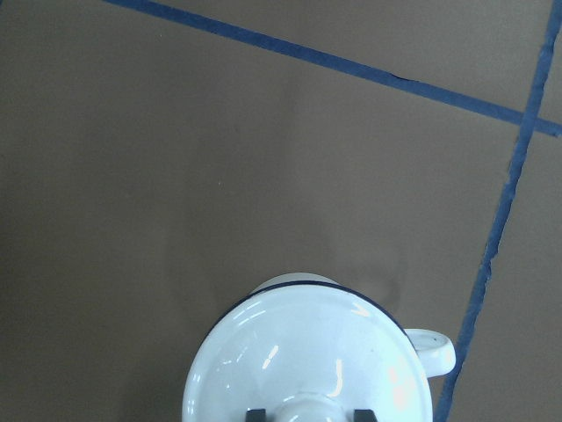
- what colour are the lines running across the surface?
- The lines are dark blue.
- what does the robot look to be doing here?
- It seems to be positioned over a mug, possibly to pick it up or place something in it, though one frame can't confirm which.
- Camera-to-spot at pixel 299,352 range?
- 16.2 centimetres
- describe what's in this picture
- A shiny white mug with a dark rim and a handle on its right sits on a grey-brown surface crossed by blue lines, with dark tips showing at the bottom edge.
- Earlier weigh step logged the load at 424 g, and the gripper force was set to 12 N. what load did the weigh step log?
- The weigh step logged 424 g.
